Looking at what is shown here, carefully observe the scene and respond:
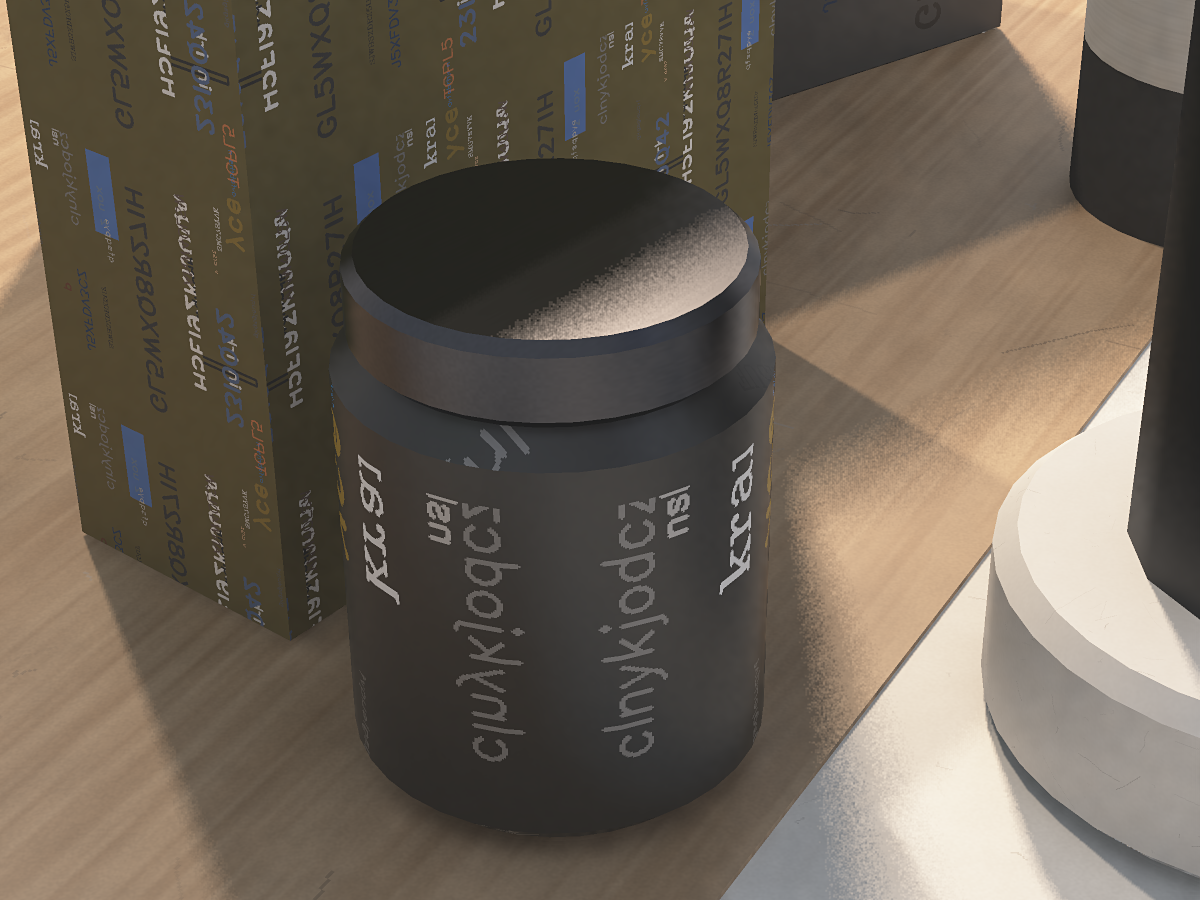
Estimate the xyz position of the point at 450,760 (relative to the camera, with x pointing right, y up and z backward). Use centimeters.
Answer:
(-2.4, -5.1, -39.8)

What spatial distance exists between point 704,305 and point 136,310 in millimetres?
125

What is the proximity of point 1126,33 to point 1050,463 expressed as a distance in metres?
0.169

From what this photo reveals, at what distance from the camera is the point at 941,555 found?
1.570 ft

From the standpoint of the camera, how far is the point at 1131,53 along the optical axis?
574mm

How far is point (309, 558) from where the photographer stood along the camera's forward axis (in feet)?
1.480

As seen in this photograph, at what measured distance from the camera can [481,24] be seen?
0.439 metres

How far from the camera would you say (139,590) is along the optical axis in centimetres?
47.0

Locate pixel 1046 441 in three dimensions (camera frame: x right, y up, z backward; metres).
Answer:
(0.094, 0.002, -0.514)

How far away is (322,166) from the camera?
41.8 centimetres

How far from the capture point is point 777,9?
0.649 meters

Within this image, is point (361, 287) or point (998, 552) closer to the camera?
point (361, 287)

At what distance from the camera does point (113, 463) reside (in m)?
0.468

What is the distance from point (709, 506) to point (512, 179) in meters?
0.067

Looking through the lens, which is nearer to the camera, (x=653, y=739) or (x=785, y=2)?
(x=653, y=739)

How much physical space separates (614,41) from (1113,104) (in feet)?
0.541

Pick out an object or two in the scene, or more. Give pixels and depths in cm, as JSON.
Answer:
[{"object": "jar", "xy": [554, 491], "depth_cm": 36.5}]

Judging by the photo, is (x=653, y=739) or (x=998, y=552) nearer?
(x=653, y=739)
